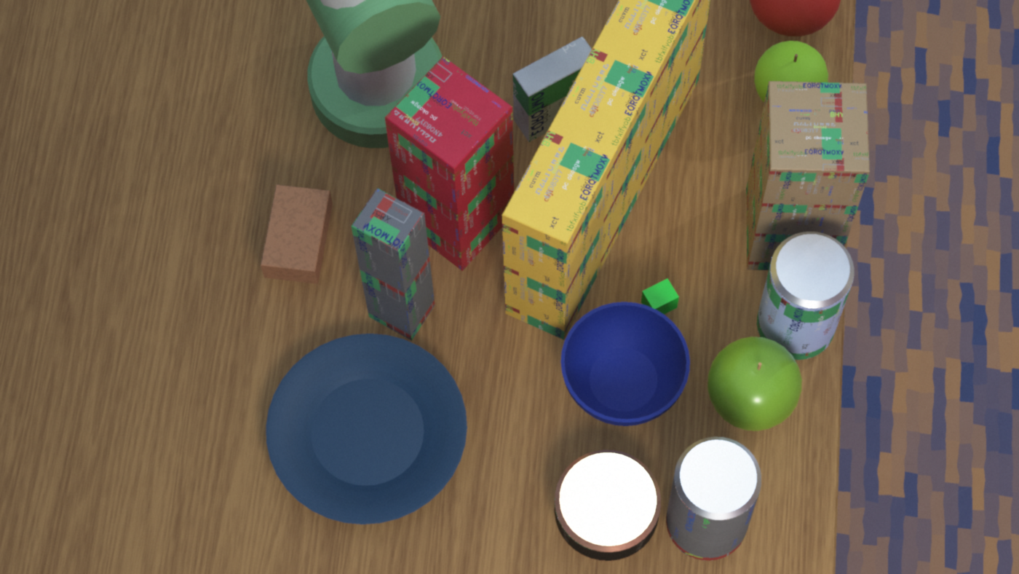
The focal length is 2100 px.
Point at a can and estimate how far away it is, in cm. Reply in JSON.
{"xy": [712, 497], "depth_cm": 158.2}
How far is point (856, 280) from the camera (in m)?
2.54
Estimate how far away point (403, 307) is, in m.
1.70
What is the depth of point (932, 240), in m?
2.56
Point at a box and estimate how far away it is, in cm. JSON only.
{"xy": [546, 87], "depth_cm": 176.2}
